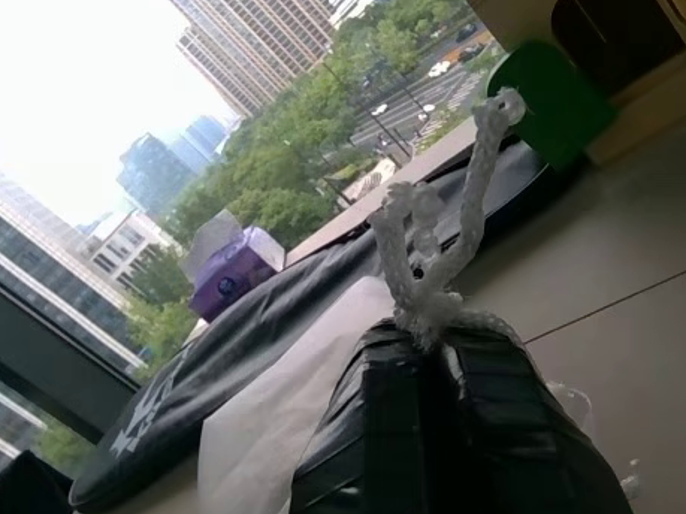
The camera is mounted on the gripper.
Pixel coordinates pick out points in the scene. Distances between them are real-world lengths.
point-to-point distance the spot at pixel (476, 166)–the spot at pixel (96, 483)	23.0 inches
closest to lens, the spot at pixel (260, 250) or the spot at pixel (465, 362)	the spot at pixel (465, 362)
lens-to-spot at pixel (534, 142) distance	13.1 inches
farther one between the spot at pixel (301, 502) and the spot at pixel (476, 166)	the spot at pixel (476, 166)
